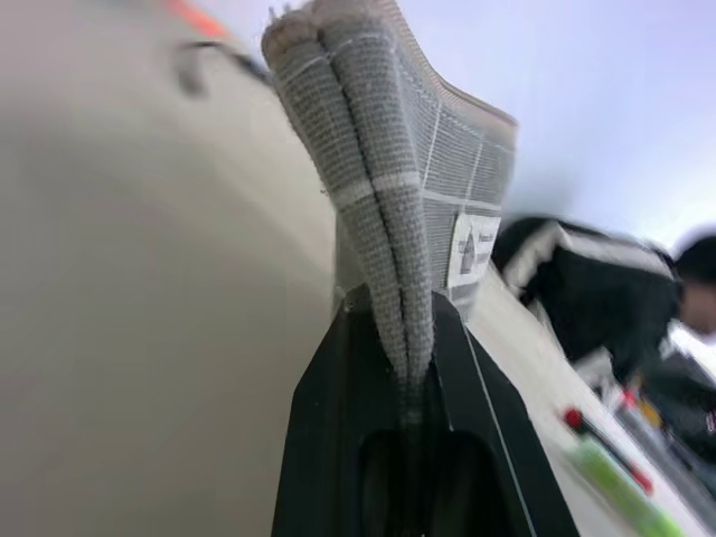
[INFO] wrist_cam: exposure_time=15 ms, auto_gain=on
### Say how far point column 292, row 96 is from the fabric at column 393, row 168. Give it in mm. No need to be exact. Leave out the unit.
17

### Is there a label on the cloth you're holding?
Yes, there is a white label on it.

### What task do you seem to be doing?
Picking up or folding a cloth

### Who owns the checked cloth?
I can't tell from the photo who owns it.

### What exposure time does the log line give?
15 ms

